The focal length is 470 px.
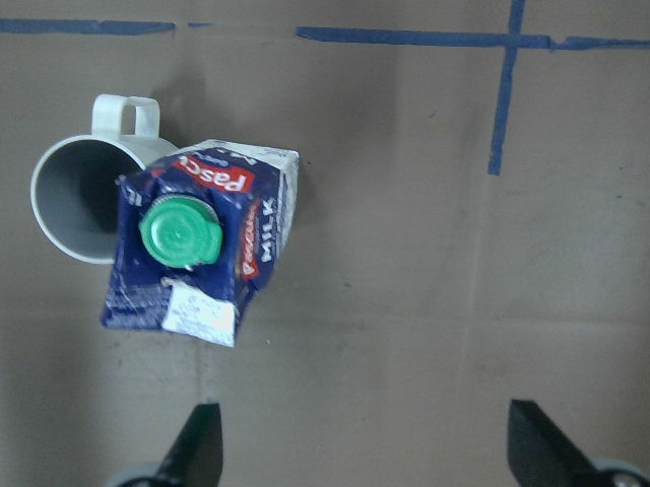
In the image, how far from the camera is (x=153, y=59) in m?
0.37

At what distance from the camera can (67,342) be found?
0.44 m

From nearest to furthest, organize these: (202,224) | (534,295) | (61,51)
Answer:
(202,224) → (61,51) → (534,295)

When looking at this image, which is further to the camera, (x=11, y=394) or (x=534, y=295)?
(x=11, y=394)

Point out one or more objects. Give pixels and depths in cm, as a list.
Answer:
- milk (198, 249): 21.4 cm
- cup (76, 199): 33.4 cm

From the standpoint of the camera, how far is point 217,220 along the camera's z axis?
8.65 inches

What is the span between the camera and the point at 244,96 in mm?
374

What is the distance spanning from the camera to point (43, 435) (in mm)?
464

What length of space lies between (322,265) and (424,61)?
0.614 ft

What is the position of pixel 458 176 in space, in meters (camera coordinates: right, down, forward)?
(0.107, -0.054, 0.393)

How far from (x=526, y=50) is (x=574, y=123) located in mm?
72

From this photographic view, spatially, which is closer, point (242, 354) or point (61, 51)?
point (61, 51)

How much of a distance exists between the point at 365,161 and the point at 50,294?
0.31 m

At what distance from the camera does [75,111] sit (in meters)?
0.38

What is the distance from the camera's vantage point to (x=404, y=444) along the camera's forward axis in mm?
467

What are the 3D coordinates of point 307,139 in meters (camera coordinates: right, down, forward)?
(-0.020, -0.083, 0.384)

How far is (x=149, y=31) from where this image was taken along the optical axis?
0.36 metres

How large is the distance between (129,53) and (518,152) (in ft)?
1.05
